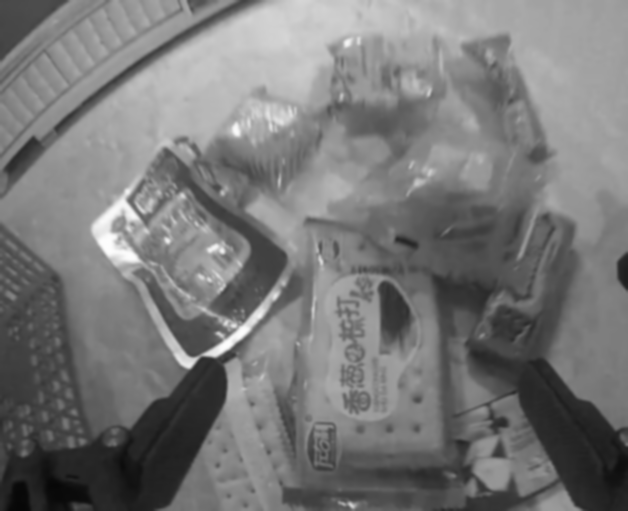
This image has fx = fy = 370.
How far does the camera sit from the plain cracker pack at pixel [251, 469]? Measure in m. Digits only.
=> 0.125
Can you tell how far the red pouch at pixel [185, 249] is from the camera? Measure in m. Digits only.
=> 0.188
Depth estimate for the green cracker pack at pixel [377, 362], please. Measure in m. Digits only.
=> 0.125
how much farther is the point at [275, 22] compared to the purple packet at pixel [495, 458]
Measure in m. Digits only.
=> 0.187
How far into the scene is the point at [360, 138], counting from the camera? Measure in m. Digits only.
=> 0.203
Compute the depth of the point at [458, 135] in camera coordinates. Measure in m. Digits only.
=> 0.143
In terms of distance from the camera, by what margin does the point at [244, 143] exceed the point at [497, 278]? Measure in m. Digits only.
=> 0.066
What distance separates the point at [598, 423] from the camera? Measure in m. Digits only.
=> 0.057
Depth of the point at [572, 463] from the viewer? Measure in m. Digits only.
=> 0.057
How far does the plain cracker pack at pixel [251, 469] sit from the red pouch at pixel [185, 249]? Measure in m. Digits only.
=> 0.115
